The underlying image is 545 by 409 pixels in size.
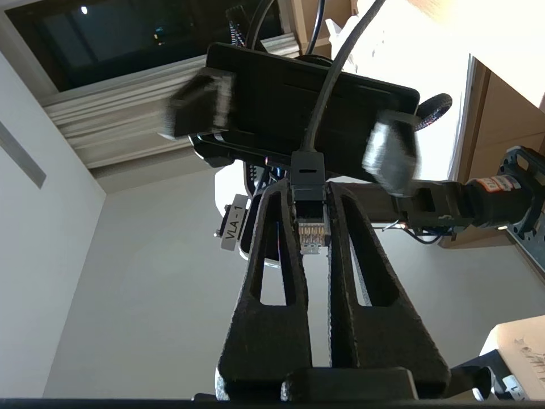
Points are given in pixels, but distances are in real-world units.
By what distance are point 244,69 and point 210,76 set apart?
0.019 metres

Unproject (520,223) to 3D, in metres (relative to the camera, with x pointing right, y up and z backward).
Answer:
(0.400, -0.031, -0.583)

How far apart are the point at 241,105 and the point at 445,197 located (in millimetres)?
444

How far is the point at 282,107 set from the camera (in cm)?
19.9

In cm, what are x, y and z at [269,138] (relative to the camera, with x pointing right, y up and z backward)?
(-0.2, 3.6, -20.5)

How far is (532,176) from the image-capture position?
0.556m

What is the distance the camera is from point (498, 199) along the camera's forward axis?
1.807 ft

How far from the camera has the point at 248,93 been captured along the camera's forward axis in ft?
0.642

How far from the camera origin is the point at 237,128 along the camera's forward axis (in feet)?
0.674

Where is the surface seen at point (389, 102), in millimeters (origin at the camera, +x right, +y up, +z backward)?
(61, 54, -193)

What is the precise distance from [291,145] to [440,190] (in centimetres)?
41.5

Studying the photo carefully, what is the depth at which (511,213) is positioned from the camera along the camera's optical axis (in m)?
0.559

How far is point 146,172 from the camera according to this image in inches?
118.11

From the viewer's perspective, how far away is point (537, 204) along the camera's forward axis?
543 millimetres

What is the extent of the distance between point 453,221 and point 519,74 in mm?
218

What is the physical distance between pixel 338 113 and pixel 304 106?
18 millimetres

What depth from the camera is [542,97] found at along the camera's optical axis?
46.3 centimetres
